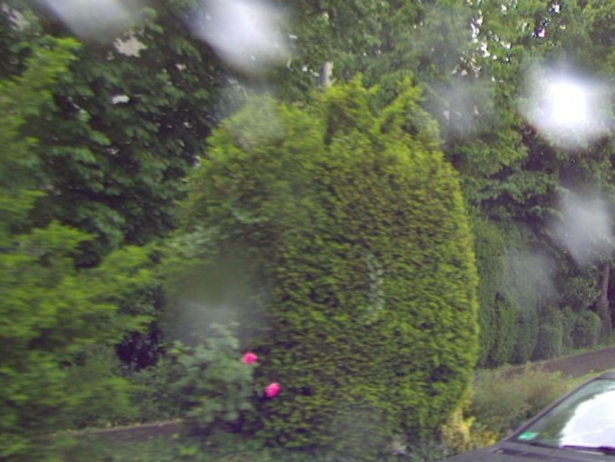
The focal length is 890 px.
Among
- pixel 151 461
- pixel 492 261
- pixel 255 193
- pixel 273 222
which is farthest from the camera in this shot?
pixel 492 261

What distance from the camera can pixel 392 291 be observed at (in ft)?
25.6

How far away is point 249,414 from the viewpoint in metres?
7.19

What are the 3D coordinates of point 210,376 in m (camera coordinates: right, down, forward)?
(-0.73, 1.08, 6.93)

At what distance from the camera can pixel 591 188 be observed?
1024 inches

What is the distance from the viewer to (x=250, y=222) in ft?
24.4

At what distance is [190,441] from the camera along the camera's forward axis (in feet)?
25.0

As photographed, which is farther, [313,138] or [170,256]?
[313,138]

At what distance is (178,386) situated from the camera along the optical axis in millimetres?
7010

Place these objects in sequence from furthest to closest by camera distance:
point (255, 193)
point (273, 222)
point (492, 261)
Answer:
point (492, 261) > point (255, 193) > point (273, 222)

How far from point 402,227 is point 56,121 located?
6008mm

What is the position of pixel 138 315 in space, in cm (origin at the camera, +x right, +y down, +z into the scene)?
(-121, 60, 672)

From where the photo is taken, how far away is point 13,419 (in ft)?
19.9

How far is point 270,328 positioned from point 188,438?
126cm

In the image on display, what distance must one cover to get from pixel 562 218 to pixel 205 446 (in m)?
22.1

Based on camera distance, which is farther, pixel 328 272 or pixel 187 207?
pixel 187 207

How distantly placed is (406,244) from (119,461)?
9.92ft

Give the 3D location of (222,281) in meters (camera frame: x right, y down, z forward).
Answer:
(-0.69, 0.41, 7.67)

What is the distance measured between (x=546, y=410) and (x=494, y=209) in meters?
21.4

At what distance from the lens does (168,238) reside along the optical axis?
747 centimetres

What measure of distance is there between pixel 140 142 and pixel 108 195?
1730 millimetres

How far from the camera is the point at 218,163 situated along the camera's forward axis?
321 inches
